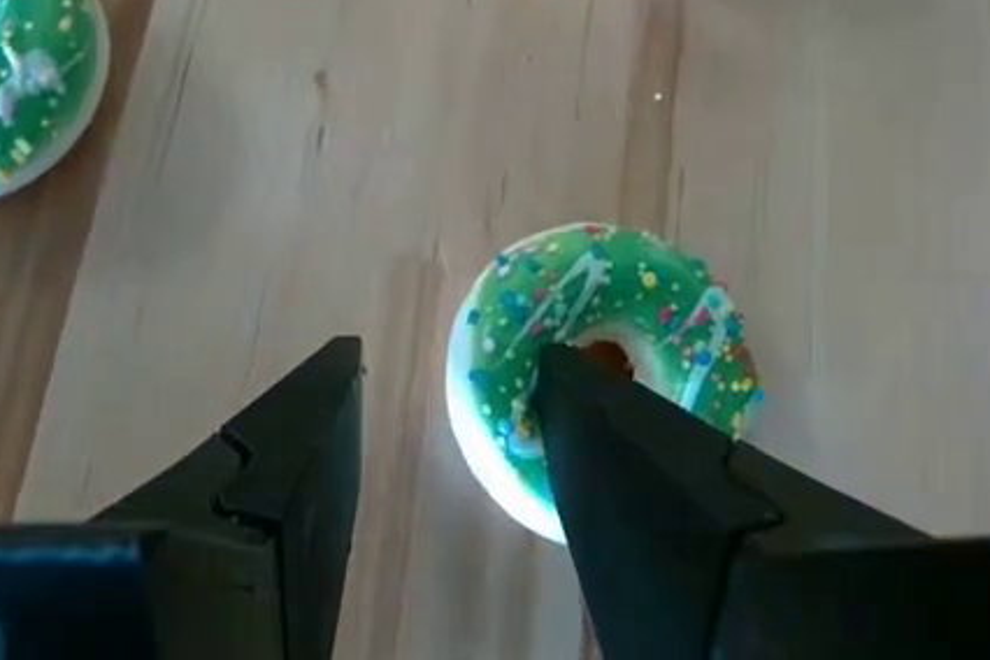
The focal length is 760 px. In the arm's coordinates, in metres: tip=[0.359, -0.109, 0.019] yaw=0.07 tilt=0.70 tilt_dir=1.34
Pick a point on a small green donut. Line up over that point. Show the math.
Small green donut: at (591, 287)
Spot straight below the gripper: (468, 380)
Offset right in the image ~ 0.017 m
Offset up in the image ~ 0.014 m
Image right, in the arm's axes = (cos(yaw), sin(yaw)) = (cos(0.07), sin(0.07)) = (0.998, 0.070)
Image up, in the arm's axes = (-sin(yaw), cos(yaw)) = (-0.070, 0.998)
Move = offset right * image right + offset up * image up = 0.017 * (0.998, 0.070) + 0.014 * (-0.070, 0.998) = (0.016, 0.015) m
Goal = tip + move = (0.359, -0.109) + (0.016, 0.015) = (0.375, -0.094) m
Length of the move = sqrt(0.016**2 + 0.015**2) = 0.022 m
Lined up already (within 0.02 m)? 0.022 >= 0.02, so no
